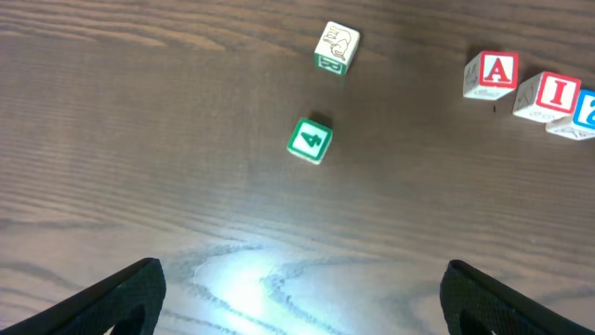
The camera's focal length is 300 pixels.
**Question:** Which of the gripper's sides, left or right, faces away from the block near [490, 78] from the wrist camera's view?
**Answer:** left

**Question:** If a detector's box slid from the block near [490, 78] onto the green-marked cube near [312, 135] by mistake, did it slide right or left?
**Answer:** left

**Question:** If someone at the camera is told to take the rightmost of the two, which do they pick, the green-marked cube near [312, 135] or the red-marked cube near [548, 93]?
**Answer:** the red-marked cube

**Question:** If I widen the canvas only on the side opposite where the red-marked cube near [548, 93] lies relative to the gripper, do I extend the left or right edge?
**Answer:** left

**Question:** If you read the image row by row starting at the bottom edge, which of the block near [490, 78] or the green-marked cube near [312, 135] comes up first?
**Answer:** the green-marked cube

